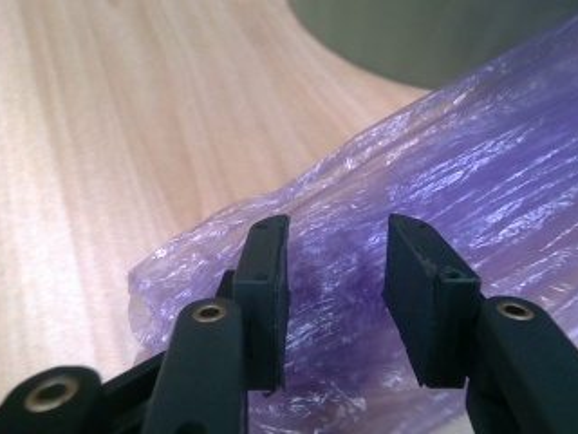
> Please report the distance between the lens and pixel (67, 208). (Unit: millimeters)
It's roughly 142 mm from the lens.
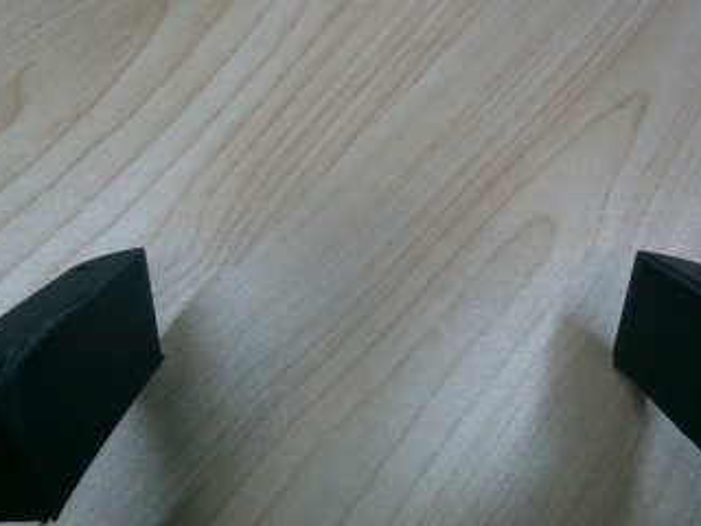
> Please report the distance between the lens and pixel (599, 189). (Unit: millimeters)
It's roughly 112 mm from the lens.
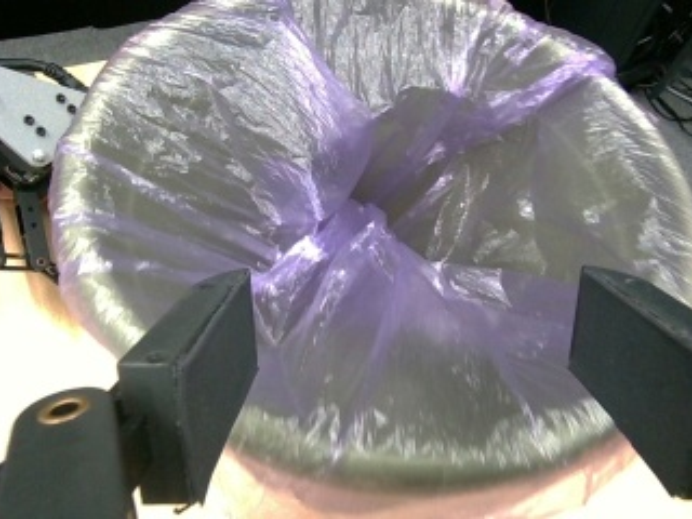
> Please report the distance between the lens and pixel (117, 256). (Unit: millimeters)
It's roughly 149 mm from the lens.
